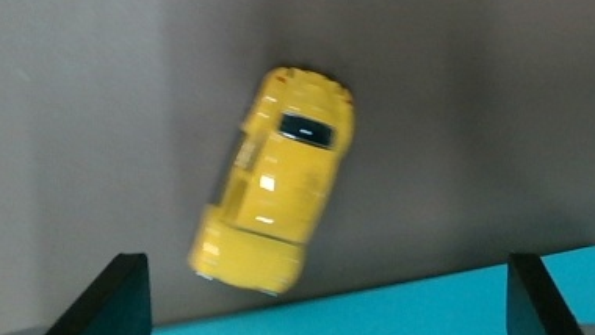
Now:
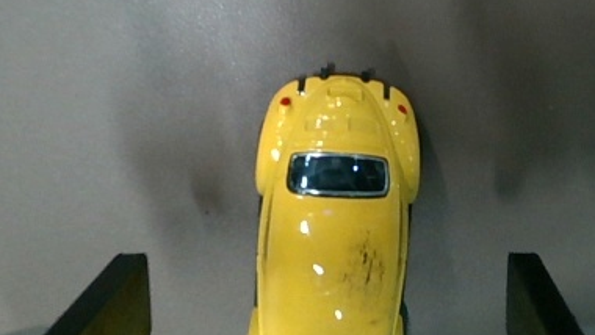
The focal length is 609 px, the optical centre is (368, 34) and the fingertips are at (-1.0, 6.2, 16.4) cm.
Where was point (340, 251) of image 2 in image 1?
[299, 175]
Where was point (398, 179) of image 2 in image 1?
[339, 141]
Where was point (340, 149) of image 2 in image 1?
[310, 116]
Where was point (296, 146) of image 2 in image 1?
[285, 107]
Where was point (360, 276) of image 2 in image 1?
[305, 192]
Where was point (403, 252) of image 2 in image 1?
[334, 181]
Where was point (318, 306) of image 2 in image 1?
[275, 205]
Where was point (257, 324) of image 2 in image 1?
[216, 212]
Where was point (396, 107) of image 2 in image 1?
[346, 100]
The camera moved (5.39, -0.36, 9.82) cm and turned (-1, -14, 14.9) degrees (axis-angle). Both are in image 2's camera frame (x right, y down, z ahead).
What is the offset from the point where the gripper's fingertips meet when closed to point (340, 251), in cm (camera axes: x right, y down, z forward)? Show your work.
In image 1: (299, 175)
Lens distortion: small
Without the rotation = (299, 175) rotated by (1, 14, -14.9) degrees = (484, 159)
Disparity in x = 484 − 340 = 144 px
Pixels from centre = 484 − 368 = 116 px
Depth = (focal length × move right − pixels from centre × move ahead) ÷ disparity = (609 × 5.39 − 116 × 9.82) ÷ 144 = (3282.51 − 1139.12) ÷ 144 = 2143.39 ÷ 144 = 14.9 cm
Right of the camera = (x − centre x) × depth ÷ focal length = (340 − 368) × 14.9 ÷ 609 = -0.7 cm
Down from the camera = (y − centre y) × depth ÷ focal length = (251 − 34) × 14.9 ÷ 609 = 5.3 cm
Offset = (right, down, depth) − fingertips = (-0.7, 5.3, 14.9) − (-1.0, 6.2, 16.4) = (0.3, -0.9, -1.5) cm
If I closed now, would that point be between the fingertips? maybe
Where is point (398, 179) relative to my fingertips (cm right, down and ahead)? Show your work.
In image 1: (339, 141)
Lens distortion: small
Without the rotation = (339, 141) rotated by (1, 14, -14.9) degrees = (516, 117)
Disparity in x = 516 − 398 = 118 px
Pixels from centre = 516 − 368 = 148 px
Depth = (focal length × move right − pixels from centre × move ahead) ÷ disparity = (609 × 5.39 − 148 × 9.82) ÷ 118 = (3282.51 − 1453.36) ÷ 118 = 1829.15 ÷ 118 = 15.5 cm
Right of the camera = (x − centre x) × depth ÷ focal length = (398 − 368) × 15.5 ÷ 609 = 0.8 cm
Down from the camera = (y − centre y) × depth ÷ focal length = (179 − 34) × 15.5 ÷ 609 = 3.7 cm
Offset = (right, down, depth) − fingertips = (0.8, 3.7, 15.5) − (-1.0, 6.2, 16.4) = (1.8, -2.5, -0.9) cm
If I closed now, would that point be between the fingertips? no
